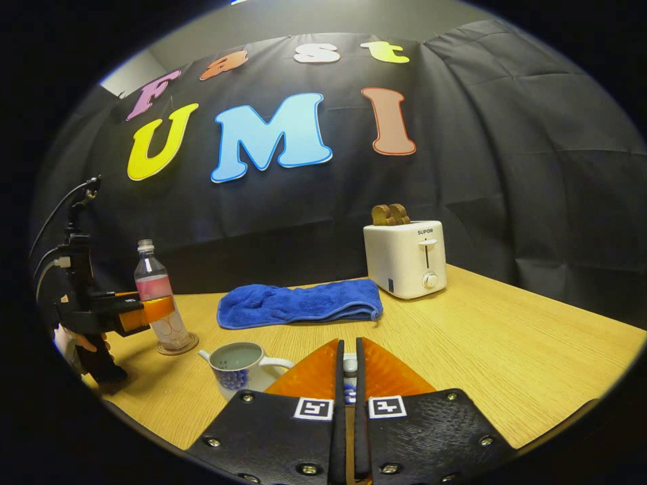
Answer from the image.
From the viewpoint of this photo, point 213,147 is 582 mm away.
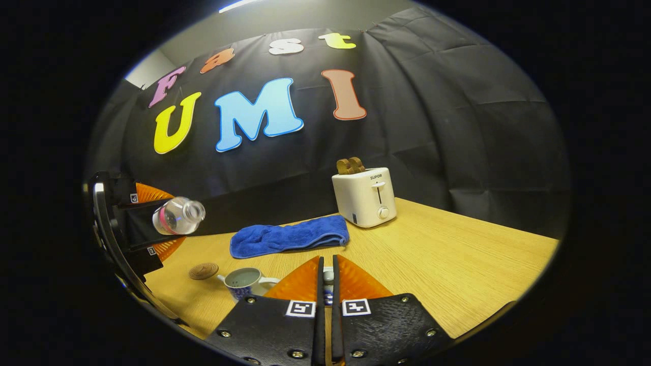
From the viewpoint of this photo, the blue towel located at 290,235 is 419 mm away.
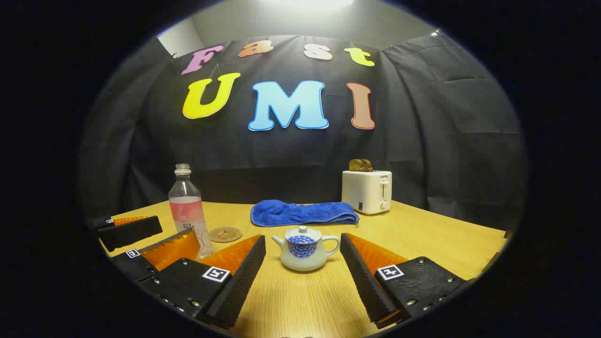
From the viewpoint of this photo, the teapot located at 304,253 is 208 mm away.
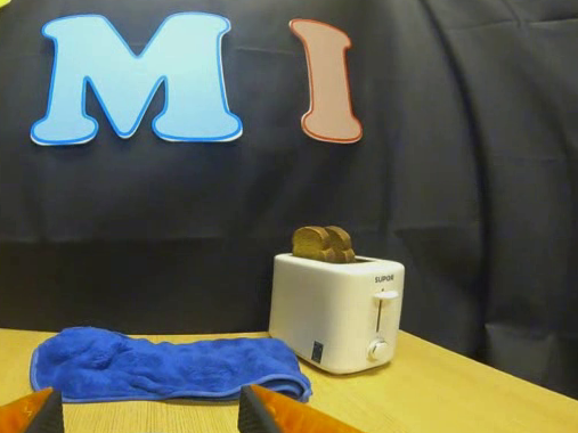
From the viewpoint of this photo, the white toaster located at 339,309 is 466 mm away.
